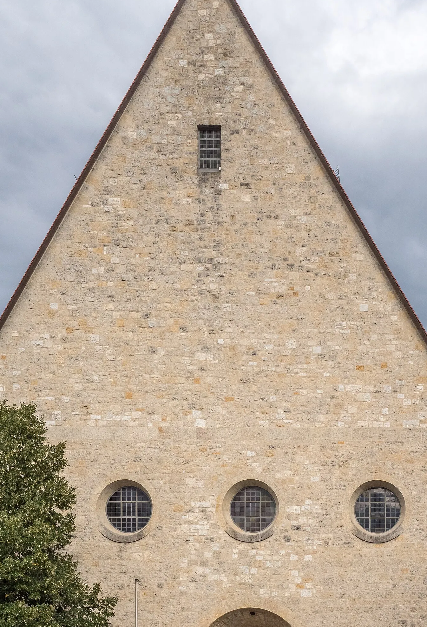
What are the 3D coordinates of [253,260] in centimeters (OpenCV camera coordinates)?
(105, -141, 2699)

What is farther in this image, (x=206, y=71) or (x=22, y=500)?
(x=206, y=71)

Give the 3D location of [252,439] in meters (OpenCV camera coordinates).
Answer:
(1.00, 3.21, 25.93)

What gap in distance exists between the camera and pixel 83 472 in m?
26.0

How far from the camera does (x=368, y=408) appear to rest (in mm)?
25888

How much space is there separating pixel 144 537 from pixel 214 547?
1778 mm

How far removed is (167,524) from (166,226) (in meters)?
7.82

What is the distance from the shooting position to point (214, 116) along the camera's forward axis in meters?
27.9

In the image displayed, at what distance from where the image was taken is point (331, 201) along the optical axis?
2723 centimetres

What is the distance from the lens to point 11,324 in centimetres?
2704

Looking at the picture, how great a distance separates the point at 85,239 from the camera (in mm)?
27333

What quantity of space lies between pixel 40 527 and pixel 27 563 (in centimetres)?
86

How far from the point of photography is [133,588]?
25.1 m

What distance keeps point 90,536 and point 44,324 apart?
18.6 feet

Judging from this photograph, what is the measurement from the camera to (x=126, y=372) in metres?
26.5

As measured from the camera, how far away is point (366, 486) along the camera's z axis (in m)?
25.7

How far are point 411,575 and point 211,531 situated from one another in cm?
504

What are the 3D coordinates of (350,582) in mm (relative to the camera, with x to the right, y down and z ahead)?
(3372, 6607, 24830)

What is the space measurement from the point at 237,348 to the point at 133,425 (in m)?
3.35
